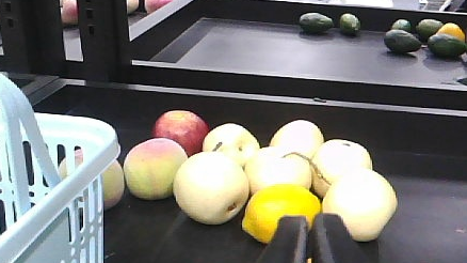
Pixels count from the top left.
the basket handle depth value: 336 mm.
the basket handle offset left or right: 180 mm left.
